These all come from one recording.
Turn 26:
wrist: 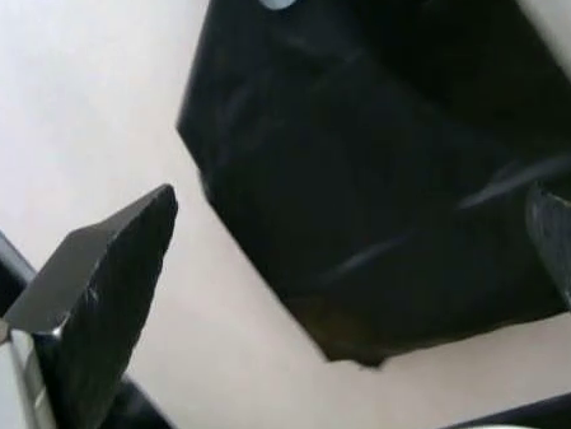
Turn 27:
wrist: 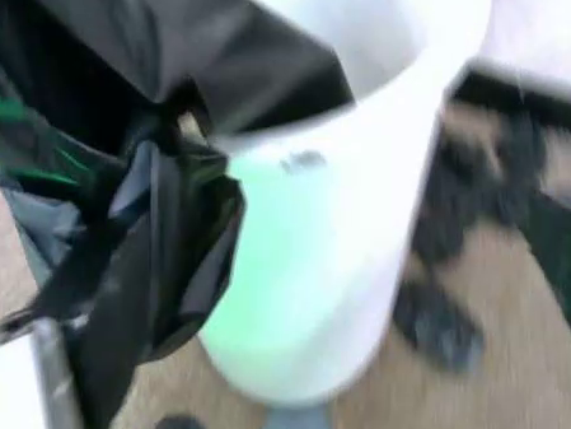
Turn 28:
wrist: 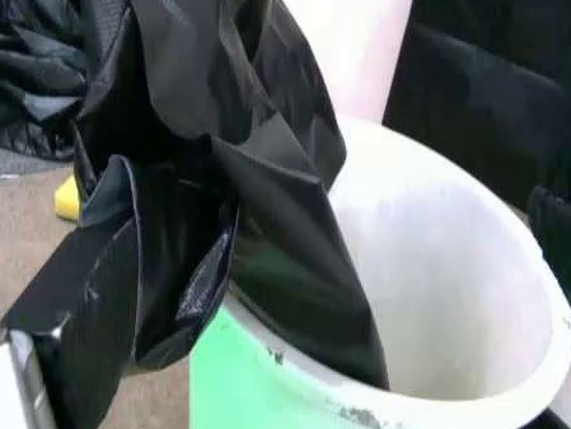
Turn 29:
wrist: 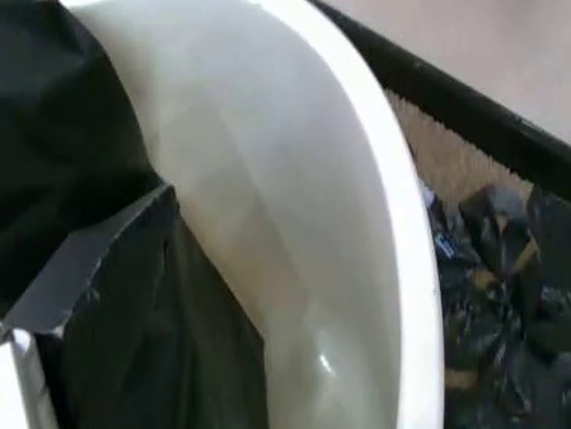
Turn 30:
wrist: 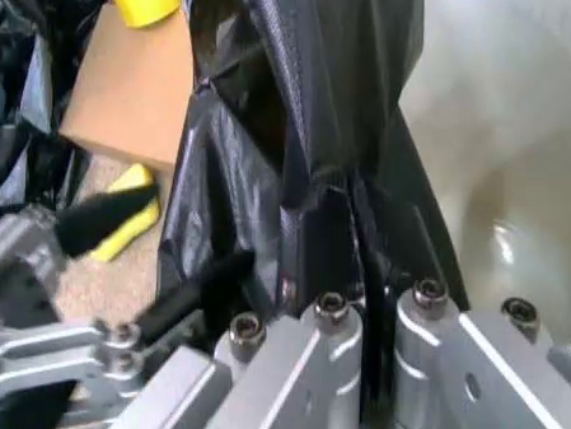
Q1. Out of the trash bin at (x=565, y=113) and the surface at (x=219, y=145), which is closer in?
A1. The surface at (x=219, y=145).

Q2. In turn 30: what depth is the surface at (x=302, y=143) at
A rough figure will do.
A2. About 12 centimetres.

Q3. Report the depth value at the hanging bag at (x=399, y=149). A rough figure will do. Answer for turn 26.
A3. About 34 centimetres.

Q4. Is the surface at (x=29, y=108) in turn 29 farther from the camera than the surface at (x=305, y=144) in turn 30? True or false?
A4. True.

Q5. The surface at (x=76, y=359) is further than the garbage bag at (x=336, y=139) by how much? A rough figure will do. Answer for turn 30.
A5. About 3 centimetres.

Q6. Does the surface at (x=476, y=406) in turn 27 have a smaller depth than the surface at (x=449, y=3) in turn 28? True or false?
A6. True.

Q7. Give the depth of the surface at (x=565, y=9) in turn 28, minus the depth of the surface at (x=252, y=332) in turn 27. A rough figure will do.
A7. 8 centimetres.

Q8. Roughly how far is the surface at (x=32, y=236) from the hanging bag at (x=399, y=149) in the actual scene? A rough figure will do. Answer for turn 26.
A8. About 59 centimetres.

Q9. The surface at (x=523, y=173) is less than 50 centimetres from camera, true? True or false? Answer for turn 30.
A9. True.

